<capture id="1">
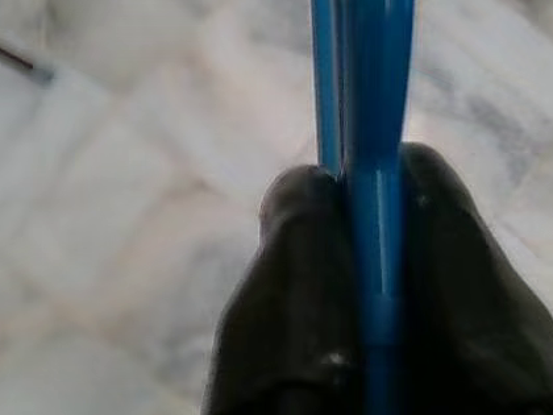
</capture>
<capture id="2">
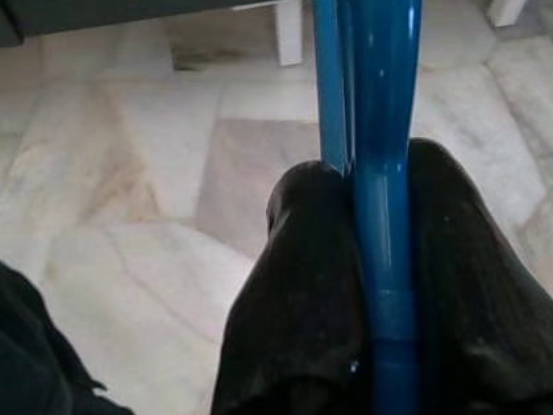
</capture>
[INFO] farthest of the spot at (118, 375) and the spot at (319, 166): spot at (118, 375)
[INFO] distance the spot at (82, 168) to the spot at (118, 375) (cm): 33.7
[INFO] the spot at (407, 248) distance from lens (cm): 7.0
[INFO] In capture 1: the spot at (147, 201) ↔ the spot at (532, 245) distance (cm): 52.3
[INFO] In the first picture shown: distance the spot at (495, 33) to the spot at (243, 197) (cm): 48.1
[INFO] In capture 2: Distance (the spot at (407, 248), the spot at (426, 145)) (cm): 1.9
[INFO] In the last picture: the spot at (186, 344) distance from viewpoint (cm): 72.1
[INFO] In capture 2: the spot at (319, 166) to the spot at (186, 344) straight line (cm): 67.8
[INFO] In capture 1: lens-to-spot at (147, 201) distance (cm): 73.3
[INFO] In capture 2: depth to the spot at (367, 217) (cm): 7.1
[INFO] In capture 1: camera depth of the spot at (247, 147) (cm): 76.3
